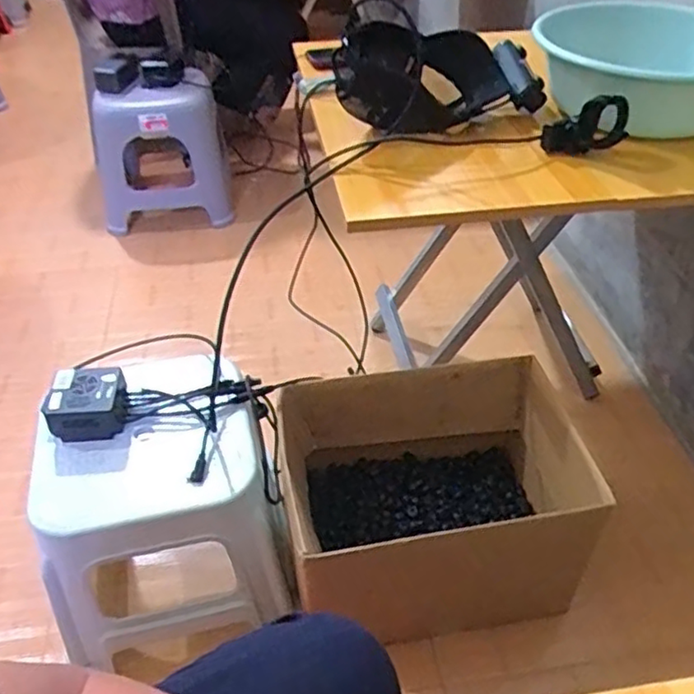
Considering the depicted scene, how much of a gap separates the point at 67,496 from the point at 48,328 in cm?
76.9

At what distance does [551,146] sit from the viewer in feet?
2.758

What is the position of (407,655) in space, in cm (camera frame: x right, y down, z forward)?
(7.8, 40.0, 85.1)

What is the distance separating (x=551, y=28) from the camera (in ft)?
3.013

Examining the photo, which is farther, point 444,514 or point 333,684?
point 444,514

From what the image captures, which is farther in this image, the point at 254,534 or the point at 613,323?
the point at 613,323

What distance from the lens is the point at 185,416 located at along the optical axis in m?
0.791

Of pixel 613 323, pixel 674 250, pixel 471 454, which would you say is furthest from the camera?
pixel 613 323

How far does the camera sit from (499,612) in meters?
0.885

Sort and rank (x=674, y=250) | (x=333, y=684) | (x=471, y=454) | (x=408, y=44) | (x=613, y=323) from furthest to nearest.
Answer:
(x=613, y=323) → (x=674, y=250) → (x=471, y=454) → (x=408, y=44) → (x=333, y=684)

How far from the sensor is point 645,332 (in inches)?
50.10

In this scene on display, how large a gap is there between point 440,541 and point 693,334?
2.253 ft

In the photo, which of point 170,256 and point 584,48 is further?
point 170,256

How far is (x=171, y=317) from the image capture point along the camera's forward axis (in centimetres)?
141.4

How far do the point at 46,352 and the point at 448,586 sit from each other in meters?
0.882

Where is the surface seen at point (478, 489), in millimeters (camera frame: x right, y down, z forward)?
(199, 215, 994)

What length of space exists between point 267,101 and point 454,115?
1.370m

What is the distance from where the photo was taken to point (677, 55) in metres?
0.879

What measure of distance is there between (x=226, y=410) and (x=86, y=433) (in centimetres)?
16.2

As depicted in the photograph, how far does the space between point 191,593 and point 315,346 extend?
55.7 centimetres

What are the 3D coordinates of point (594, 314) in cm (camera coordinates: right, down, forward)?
(53.5, -6.9, 142.8)

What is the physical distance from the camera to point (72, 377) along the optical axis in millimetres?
769

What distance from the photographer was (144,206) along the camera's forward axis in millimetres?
1654
